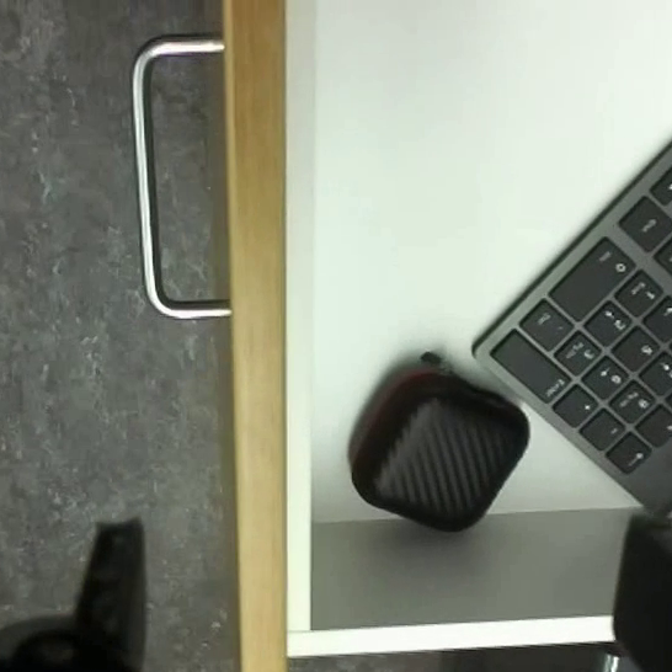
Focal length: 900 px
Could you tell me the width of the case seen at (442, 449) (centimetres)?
About 7.4 cm
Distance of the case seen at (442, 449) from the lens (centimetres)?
About 41.3 cm
